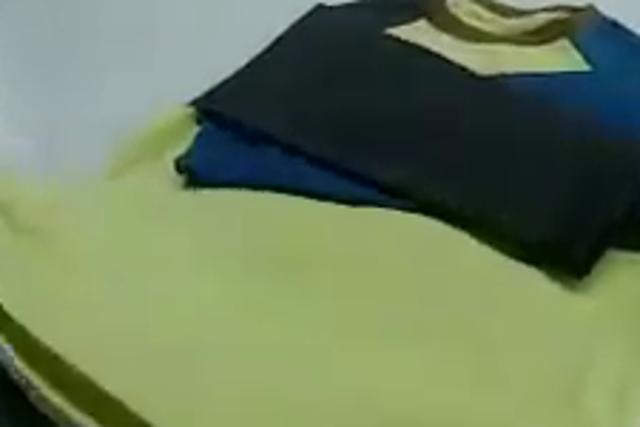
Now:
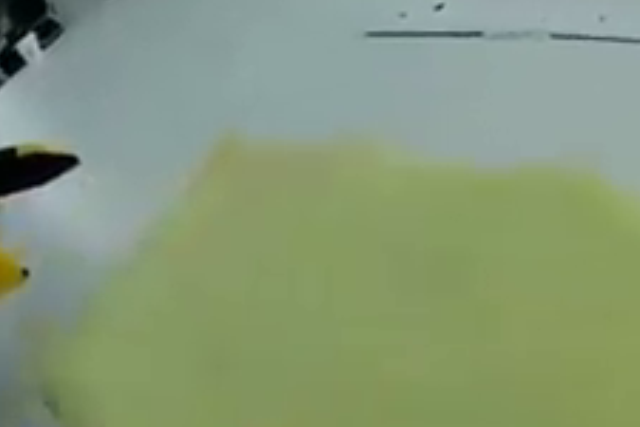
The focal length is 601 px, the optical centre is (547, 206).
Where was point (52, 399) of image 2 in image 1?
[205, 124]
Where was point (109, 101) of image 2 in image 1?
out of view
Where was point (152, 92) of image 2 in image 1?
out of view
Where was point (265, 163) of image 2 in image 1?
out of view
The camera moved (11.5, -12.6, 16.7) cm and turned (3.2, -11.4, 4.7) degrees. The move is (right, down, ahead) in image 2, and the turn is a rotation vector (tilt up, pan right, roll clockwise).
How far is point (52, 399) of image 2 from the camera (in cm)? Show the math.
In image 1: (205, 124)
Lens distortion: too large to triangulate
Estimated depth ≈ 23.7 cm
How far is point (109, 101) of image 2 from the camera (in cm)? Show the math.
In image 1: out of view, so can't triangulate
Estimated depth ≈ 59.4 cm
